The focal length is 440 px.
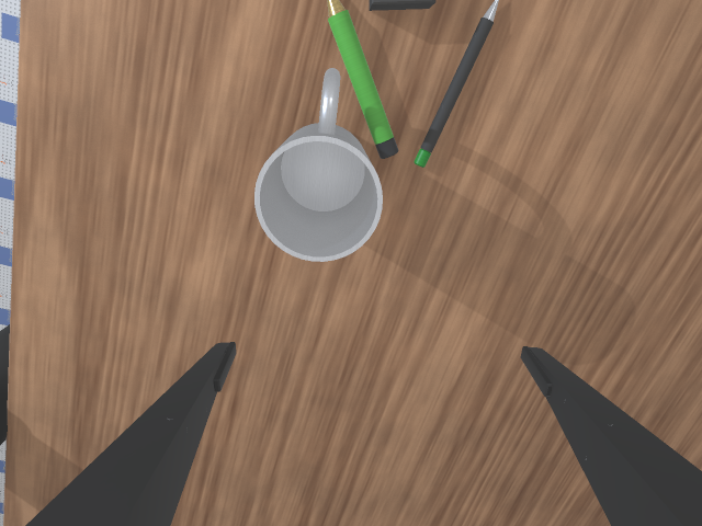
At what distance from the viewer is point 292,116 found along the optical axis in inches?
13.44

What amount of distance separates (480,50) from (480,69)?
13mm

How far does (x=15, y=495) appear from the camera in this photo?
0.469 metres

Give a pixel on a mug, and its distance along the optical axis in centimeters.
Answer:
[319, 187], 35.8 centimeters

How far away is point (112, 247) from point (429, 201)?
27.1 cm

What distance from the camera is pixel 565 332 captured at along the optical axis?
0.421 metres

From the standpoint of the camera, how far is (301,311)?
40.3cm

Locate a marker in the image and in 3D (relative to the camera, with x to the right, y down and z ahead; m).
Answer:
(361,78), at (0.008, -0.134, 0.319)

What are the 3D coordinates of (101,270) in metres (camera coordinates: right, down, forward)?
(-0.216, 0.006, 0.381)

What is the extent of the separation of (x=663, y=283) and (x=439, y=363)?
0.218 meters

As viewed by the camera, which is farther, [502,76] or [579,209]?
[579,209]

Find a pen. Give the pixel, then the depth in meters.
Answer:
[456,86], 0.329 meters

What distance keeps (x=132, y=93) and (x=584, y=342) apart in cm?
45.1

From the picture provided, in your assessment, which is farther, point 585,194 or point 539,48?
point 585,194

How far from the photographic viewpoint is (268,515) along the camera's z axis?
1.616ft

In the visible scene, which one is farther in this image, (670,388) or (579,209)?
(670,388)

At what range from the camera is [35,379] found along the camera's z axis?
0.418 metres

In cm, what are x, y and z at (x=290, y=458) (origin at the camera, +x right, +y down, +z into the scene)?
(-6.4, 20.7, 46.4)

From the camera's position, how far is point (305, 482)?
0.477m

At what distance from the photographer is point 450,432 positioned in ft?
1.508
